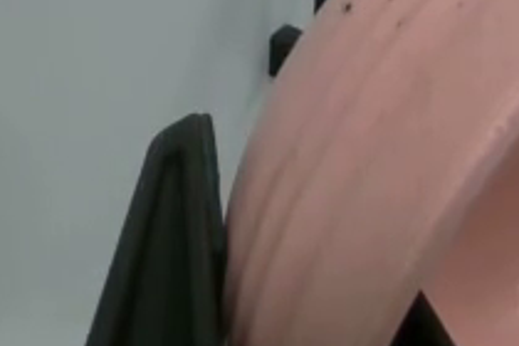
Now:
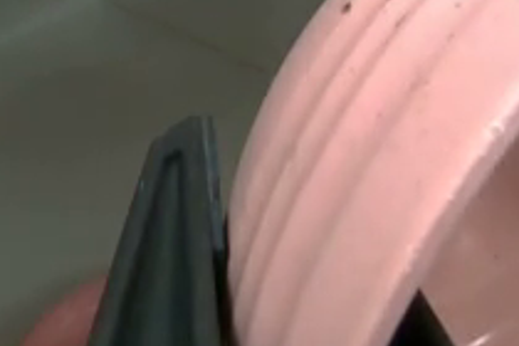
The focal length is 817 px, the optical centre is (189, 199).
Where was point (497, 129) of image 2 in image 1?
on the gripper
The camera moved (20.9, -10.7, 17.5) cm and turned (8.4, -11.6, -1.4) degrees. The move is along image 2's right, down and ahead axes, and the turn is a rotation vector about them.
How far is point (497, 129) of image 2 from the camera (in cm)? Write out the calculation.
Same point in image 1: it moves with the camera, so can't triangulate
Depth by eye ≈ 6.3 cm
